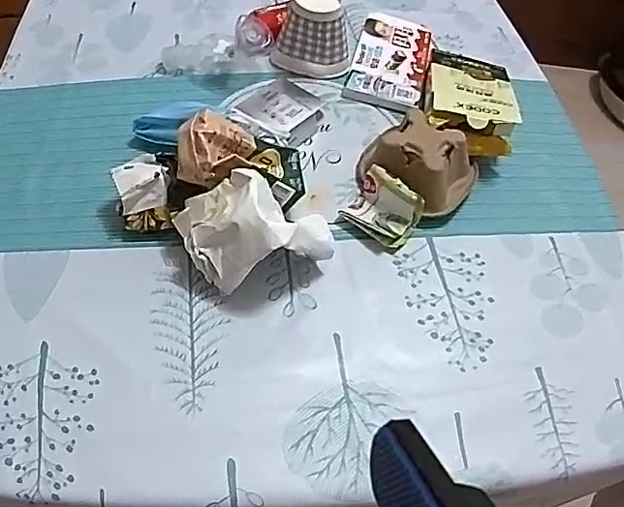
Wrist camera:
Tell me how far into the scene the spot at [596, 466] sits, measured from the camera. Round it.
44 centimetres
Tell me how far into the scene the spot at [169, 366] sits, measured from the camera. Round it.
45 centimetres
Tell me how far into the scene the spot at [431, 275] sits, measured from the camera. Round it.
53 centimetres
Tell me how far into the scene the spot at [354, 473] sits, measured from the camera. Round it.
42 centimetres
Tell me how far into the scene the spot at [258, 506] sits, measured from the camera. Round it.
40 centimetres
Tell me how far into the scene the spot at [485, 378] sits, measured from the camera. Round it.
47 centimetres
